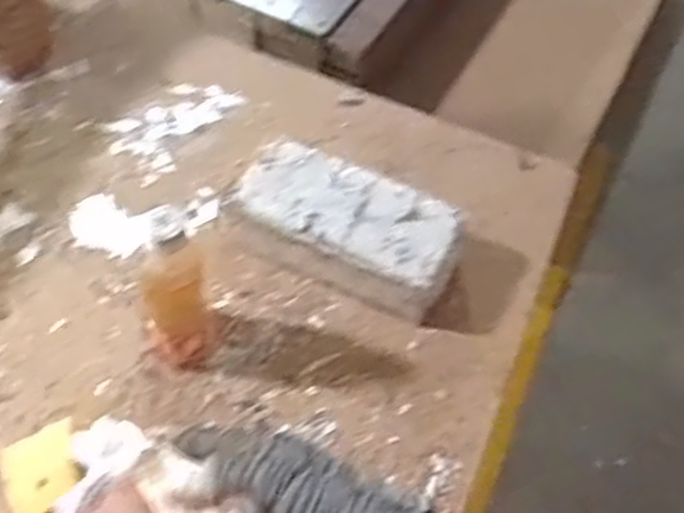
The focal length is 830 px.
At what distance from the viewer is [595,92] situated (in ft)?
7.852

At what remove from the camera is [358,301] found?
0.769 metres

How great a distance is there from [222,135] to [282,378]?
0.905 ft

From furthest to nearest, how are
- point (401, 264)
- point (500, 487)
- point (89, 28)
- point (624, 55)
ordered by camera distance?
point (624, 55) → point (500, 487) → point (89, 28) → point (401, 264)

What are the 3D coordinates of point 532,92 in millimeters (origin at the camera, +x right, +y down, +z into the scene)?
(563, -483, 2471)

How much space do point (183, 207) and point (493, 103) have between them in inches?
73.43

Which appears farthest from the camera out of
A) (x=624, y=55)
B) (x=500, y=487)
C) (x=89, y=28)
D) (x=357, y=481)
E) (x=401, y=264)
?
(x=624, y=55)

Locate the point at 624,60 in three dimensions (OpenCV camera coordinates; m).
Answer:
(0.795, -0.551, 2.367)

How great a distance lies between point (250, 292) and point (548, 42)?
189.5cm

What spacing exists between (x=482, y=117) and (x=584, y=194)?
1.468ft

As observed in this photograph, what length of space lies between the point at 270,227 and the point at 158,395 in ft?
0.573

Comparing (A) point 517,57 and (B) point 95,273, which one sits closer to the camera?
(B) point 95,273

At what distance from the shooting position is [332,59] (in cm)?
184.8

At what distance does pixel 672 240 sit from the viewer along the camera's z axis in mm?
2289

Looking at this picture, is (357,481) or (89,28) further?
(89,28)

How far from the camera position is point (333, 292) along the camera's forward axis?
2.539 feet

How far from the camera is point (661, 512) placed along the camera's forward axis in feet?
5.896

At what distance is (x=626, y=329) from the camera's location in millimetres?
1838

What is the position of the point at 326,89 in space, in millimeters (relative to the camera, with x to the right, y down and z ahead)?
(-17, -184, 915)

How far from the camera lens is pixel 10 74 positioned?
887 mm

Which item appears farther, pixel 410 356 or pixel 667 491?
pixel 667 491

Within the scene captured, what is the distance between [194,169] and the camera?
843 mm

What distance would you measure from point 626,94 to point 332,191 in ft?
6.033
